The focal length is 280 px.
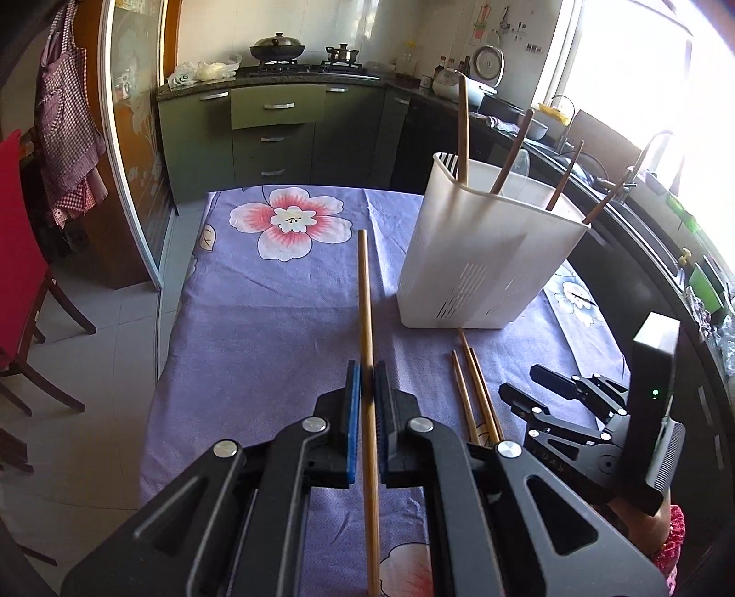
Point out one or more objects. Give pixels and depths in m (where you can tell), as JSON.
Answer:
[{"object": "sink", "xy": [643, 220]}, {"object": "wooden chopstick", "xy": [364, 294]}, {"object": "red chair", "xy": [18, 256]}, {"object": "white slotted utensil holder", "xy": [483, 256], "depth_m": 0.199}, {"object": "purple floral tablecloth", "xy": [275, 321], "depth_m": 0.255}]

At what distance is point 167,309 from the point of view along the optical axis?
3.315ft

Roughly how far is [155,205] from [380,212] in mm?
1284

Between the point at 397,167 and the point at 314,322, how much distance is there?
1.42 metres

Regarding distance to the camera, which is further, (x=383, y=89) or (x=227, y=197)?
(x=383, y=89)

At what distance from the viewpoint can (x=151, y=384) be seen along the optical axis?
2.606 ft

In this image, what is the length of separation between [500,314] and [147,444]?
0.35m

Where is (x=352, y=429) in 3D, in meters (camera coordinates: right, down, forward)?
(-0.004, 0.039, 0.081)

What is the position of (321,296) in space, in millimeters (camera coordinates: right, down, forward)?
(-44, -4, 283)

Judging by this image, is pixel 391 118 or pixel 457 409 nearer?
pixel 457 409

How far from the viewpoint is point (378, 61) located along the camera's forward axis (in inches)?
59.88

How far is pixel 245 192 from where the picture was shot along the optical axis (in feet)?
1.28

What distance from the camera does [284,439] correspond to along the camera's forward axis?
72 mm

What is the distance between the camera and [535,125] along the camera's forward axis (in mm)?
859

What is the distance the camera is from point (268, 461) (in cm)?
6.3

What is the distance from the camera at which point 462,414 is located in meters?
0.22

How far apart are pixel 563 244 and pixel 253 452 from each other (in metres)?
0.25

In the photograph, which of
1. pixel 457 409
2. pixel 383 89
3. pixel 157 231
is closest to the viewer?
pixel 457 409
